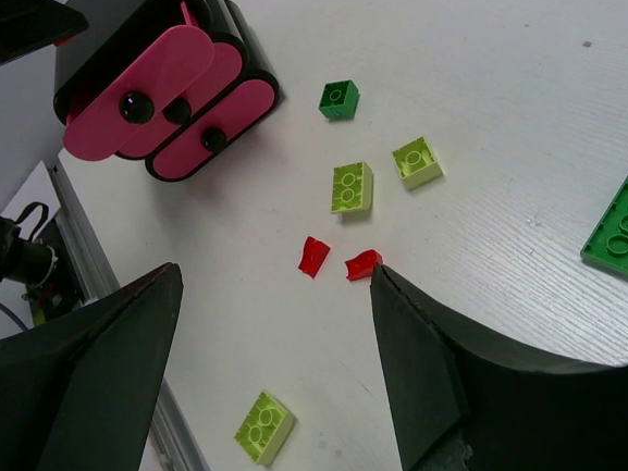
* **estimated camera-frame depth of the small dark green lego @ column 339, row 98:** 43.7cm
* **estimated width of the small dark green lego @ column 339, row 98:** 4.0cm
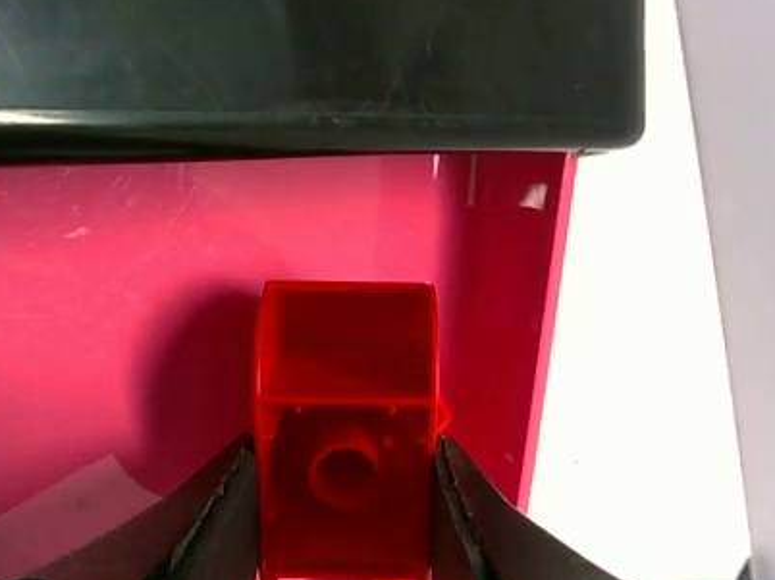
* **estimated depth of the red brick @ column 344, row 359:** 13.8cm
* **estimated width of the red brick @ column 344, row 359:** 3.2cm
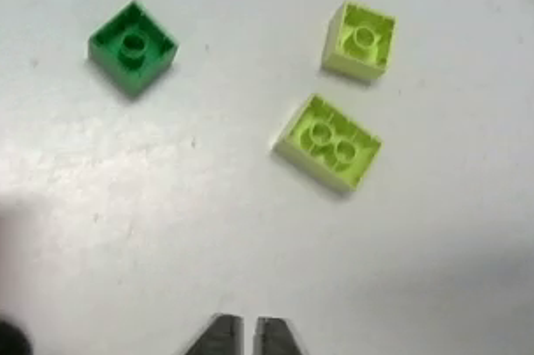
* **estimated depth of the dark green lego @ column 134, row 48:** 35.4cm
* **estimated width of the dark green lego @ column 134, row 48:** 3.7cm
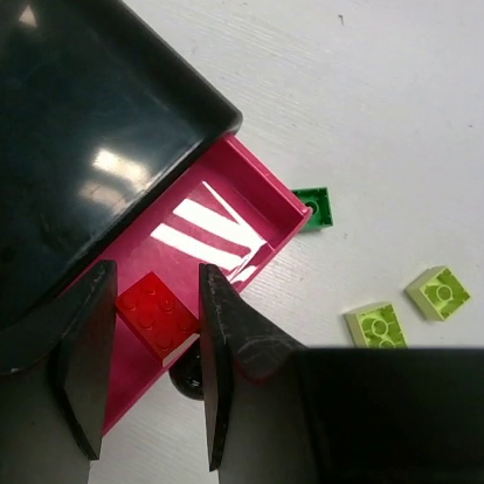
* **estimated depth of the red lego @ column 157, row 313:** 13.5cm
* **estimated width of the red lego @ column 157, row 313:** 2.2cm
